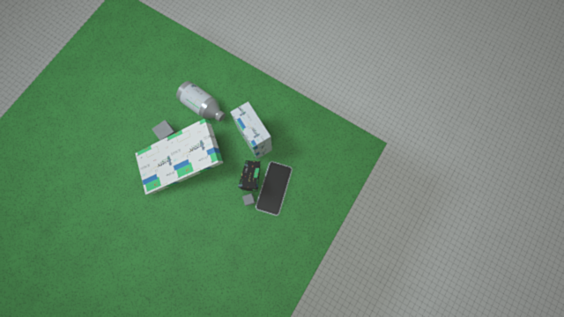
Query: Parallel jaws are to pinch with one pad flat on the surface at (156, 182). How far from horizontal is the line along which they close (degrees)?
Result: About 70°
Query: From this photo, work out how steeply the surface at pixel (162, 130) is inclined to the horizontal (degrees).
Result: About 0°
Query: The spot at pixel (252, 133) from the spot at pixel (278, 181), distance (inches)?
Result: About 7.3 in
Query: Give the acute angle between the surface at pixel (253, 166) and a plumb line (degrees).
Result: About 44°
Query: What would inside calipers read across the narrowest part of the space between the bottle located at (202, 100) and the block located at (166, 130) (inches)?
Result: About 2.8 in
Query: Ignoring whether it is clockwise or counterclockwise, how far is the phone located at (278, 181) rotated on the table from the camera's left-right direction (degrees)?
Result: About 73°
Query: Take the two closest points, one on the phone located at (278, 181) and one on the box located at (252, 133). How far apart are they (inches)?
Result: About 1.2 in
